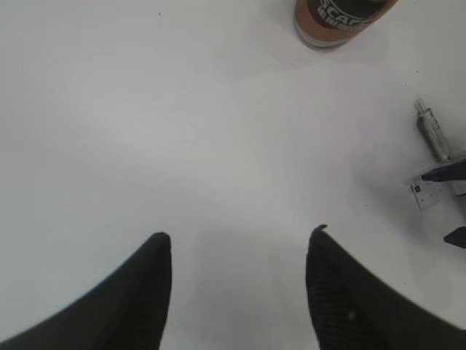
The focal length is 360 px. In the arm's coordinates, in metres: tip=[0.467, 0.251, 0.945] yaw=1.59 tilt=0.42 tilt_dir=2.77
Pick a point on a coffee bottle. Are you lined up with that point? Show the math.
Coffee bottle: at (328, 23)
Where the gripper would land: (201, 204)
Offset right in the image: about 0.090 m
Offset up in the image: about 0.137 m
Image right, in the arm's axes = (cos(yaw), sin(yaw)) = (cos(1.59), sin(1.59)) = (-0.019, 1.000)
Image up, in the arm's axes = (-sin(yaw), cos(yaw)) = (-1.000, -0.019)
Move = offset right * image right + offset up * image up = 0.090 * (-0.019, 1.000) + 0.137 * (-1.000, -0.019) = (-0.139, 0.087) m
New position = tip + move = (0.467, 0.251) + (-0.139, 0.087) = (0.328, 0.338) m
Distance to move = sqrt((-0.139)^2 + 0.087^2) = 0.164 m
Lined up (within 0.02 m)? 0.164 >= 0.02, so no
